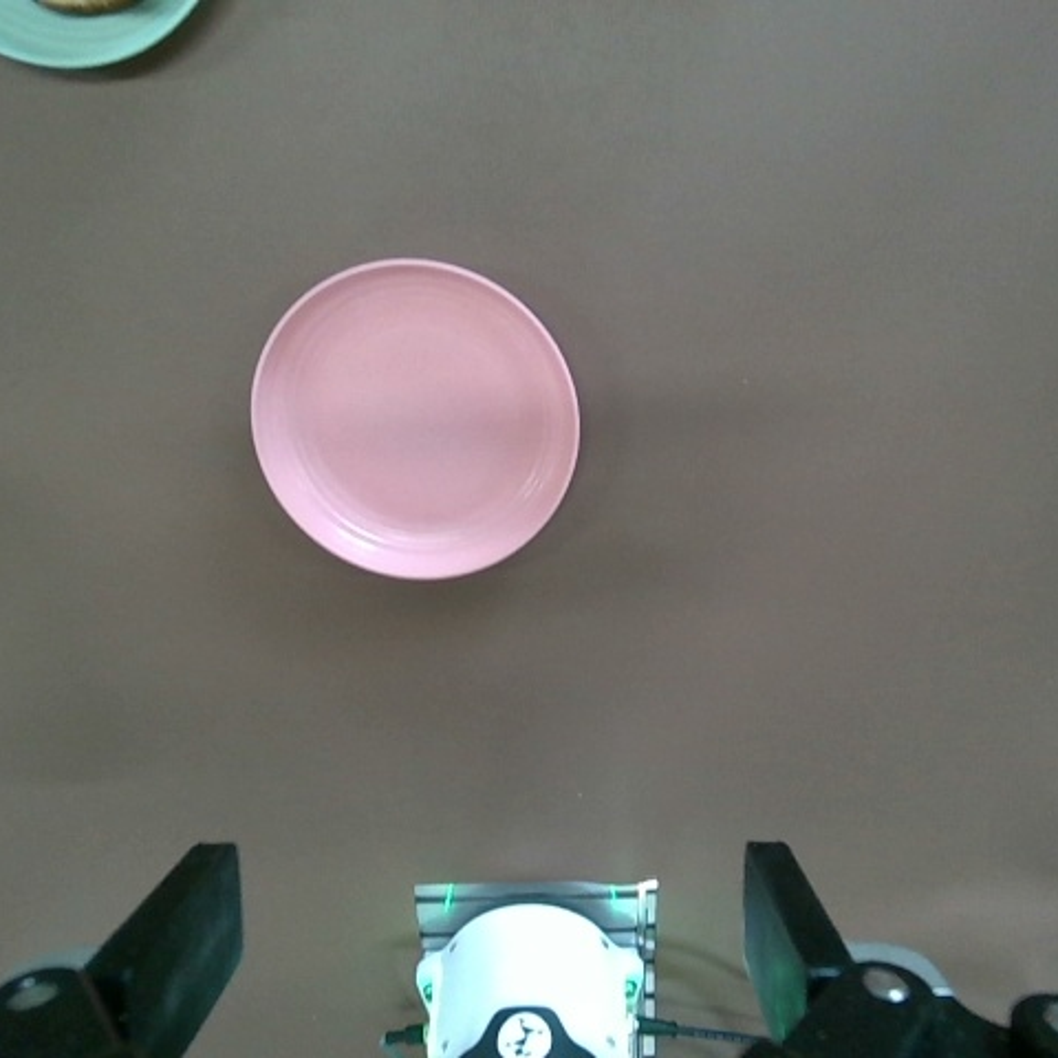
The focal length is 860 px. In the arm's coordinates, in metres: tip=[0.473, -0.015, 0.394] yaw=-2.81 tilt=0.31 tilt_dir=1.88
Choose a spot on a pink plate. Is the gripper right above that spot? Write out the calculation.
Pink plate: at (413, 419)
Going straight down, the gripper lands at: (532, 394)
Gap right in the image ≈ -0.076 m
Gap up in the image ≈ -0.015 m
Image right, in the arm's axes = (cos(yaw), sin(yaw)) = (cos(-2.81), sin(-2.81)) = (-0.946, -0.326)
Image up, in the arm's axes = (-sin(yaw), cos(yaw)) = (0.326, -0.946)
Move = gap right · image right + gap up · image up = -0.076 · (-0.946, -0.326) + (-0.015) · (0.326, -0.946) = (0.067, 0.039) m
Goal = tip + move = (0.473, -0.015) + (0.067, 0.039) = (0.540, 0.024) m
Distance to move = √(0.067² + 0.039²) = 0.078 m
Lined up (within 0.02 m)? 0.078 ≥ 0.02, so no
